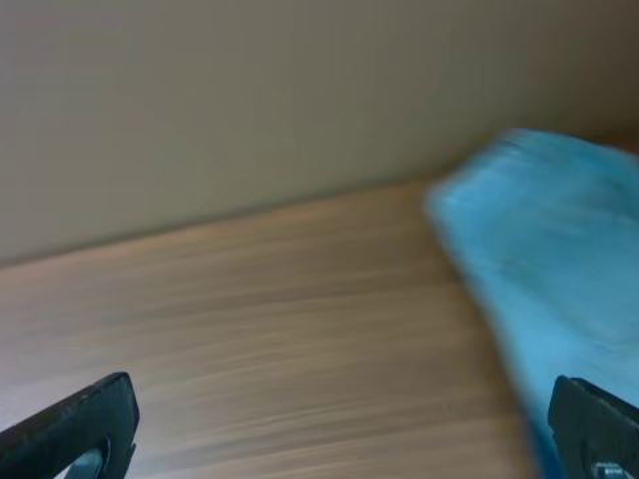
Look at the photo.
How far is the light-blue cloth @ column 597, row 281 from me, looking through this camera?

~33.2 cm

How far is the surface at column 225, row 59 from me, looking through this camera?

~32.1 cm

How far is the wooden table @ column 225, row 334 from me, looking through this camera?

~38.0 cm

How far is the surface at column 614, row 55 from me, looking through this camera?

~37.1 cm

How far is the surface at column 400, row 334 from me, looking through this camera?

~35.7 cm

How far is the surface at column 28, row 250 from me, looking through this camera?

~46.2 cm

